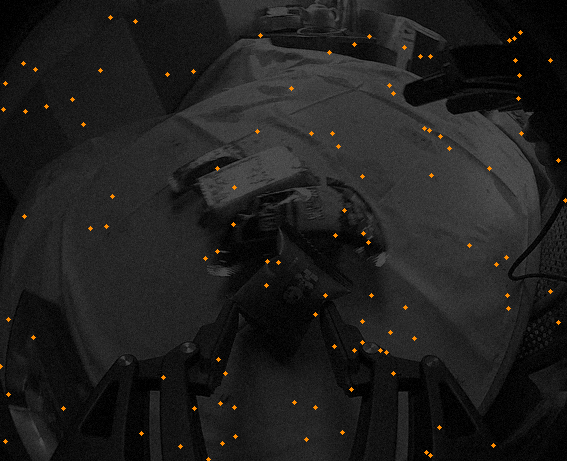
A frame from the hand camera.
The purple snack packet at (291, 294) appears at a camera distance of 110 mm.
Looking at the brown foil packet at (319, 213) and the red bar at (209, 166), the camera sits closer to the brown foil packet.
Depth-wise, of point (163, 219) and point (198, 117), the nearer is point (163, 219).
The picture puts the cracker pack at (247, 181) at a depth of 174 mm.
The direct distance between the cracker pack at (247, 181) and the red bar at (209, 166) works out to 54 mm.
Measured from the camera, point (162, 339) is 132 mm away.
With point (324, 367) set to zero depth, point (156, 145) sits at 133 mm.
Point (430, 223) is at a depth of 160 mm.
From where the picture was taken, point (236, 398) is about 112 mm away.
